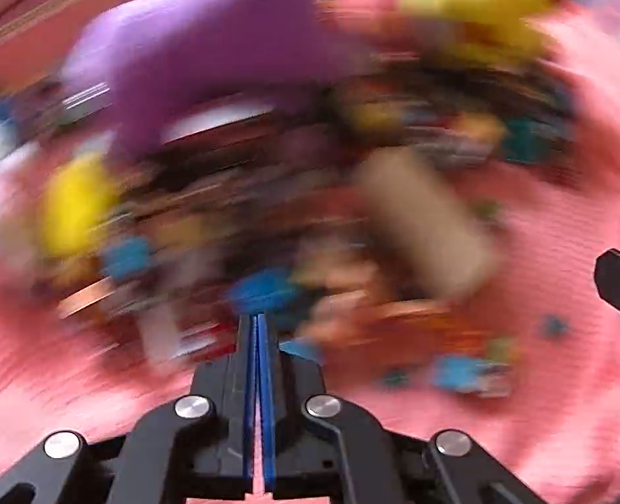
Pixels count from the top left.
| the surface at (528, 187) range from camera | 31 centimeters. |
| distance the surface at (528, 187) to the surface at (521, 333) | 12 centimeters. |
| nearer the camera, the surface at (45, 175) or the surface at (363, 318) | The surface at (363, 318). |
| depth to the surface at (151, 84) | 21 centimeters. |
